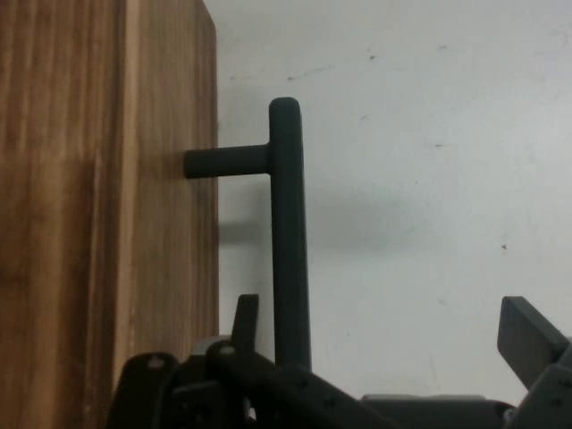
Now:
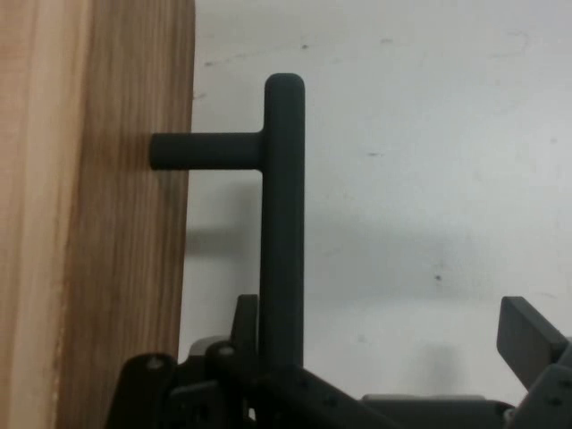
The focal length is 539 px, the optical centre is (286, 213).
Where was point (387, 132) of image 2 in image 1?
[450, 126]
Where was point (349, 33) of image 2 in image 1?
[411, 42]
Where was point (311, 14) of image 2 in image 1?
[377, 28]
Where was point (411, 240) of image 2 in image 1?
[478, 217]
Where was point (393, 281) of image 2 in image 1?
[465, 251]
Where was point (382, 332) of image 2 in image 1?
[457, 295]
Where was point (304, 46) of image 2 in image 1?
[371, 57]
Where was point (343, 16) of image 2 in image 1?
[405, 28]
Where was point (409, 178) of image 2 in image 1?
[473, 164]
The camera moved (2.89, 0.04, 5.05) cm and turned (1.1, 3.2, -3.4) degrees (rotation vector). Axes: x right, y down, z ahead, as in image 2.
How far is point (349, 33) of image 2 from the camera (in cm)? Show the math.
Same point in image 1: (411, 42)
Lens distortion: small
With the camera's turn undone = (411, 42) rotated by (-1.1, -3.2, 3.4) degrees = (388, 62)
Disparity in x = 388 − 349 = 39 px
Pixels from centre = 388 − 286 = 102 px
Depth = (focal length × move right − pixels from centre × move ahead) / disparity = (539 × 2.89 − 102 × 5.05) / 39 = (1557.71 − 515.1) / 39 = 1042.61 / 39 = 26.7 cm
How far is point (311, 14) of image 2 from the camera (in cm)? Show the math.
Same point in image 1: (377, 28)
Lens distortion: small
With the camera's turn undone = (377, 28) rotated by (-1.1, -3.2, 3.4) degrees = (356, 46)
Disparity in x = 356 − 311 = 45 px
Pixels from centre = 356 − 286 = 70 px
Depth = (focal length × move right − pixels from centre × move ahead) / disparity = (539 × 2.89 − 70 × 5.05) / 45 = (1557.71 − 353.5) / 45 = 1204.21 / 45 = 26.8 cm
